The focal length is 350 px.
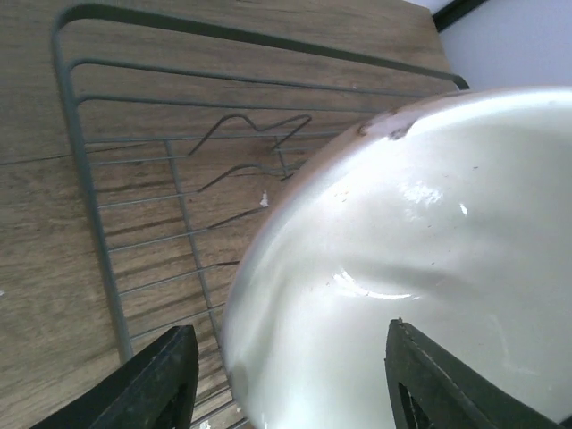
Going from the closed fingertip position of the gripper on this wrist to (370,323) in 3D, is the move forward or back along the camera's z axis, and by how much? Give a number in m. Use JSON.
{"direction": "forward", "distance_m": 0.024}

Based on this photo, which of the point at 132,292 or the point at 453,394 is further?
the point at 132,292

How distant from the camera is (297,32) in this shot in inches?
16.41

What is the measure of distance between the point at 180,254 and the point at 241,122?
0.142 metres

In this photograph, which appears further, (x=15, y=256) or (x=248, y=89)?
(x=248, y=89)

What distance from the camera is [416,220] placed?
10.7 centimetres

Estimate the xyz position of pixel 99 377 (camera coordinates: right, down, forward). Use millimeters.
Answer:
(-124, 104, 225)

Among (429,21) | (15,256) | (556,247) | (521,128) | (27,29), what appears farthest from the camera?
(429,21)

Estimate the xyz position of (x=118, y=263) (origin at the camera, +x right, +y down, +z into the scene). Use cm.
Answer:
(-12.2, 3.2, 24.7)

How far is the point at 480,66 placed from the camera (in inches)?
25.78

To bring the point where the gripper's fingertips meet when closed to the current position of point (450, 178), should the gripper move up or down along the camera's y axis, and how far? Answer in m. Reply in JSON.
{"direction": "up", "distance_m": 0.046}

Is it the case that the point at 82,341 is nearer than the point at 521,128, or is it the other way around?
the point at 521,128

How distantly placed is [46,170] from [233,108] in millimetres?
168

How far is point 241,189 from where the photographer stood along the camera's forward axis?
0.322 metres

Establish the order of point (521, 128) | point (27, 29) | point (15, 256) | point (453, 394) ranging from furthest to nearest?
point (27, 29)
point (15, 256)
point (521, 128)
point (453, 394)

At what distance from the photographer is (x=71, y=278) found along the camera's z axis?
0.748ft

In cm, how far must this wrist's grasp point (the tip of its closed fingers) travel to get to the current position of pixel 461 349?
6.2

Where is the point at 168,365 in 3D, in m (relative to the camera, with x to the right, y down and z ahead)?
(-0.026, 0.032, 0.074)

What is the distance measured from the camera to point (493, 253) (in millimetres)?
114

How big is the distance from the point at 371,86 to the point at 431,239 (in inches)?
16.66

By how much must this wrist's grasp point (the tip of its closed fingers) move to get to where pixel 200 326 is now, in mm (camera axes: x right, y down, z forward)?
(-70, 50, 177)

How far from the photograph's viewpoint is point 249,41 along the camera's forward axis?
363 millimetres

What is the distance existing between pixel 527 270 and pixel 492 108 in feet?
0.225

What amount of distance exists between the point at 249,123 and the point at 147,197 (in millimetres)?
128

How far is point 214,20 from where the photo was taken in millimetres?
347

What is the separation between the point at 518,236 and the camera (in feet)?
0.360

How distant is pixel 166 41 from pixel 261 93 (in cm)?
10.0
